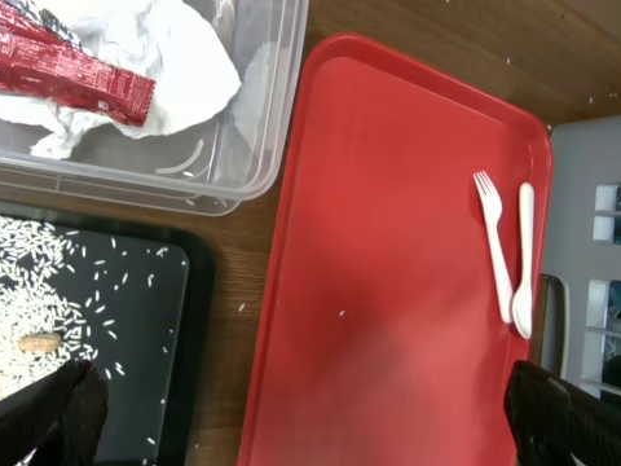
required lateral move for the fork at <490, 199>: Right
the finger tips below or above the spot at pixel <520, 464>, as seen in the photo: Above
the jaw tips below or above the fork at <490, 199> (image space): Below
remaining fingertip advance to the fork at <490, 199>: 0.310 meters
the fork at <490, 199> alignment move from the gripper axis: 0.180 meters right, 0.077 meters down
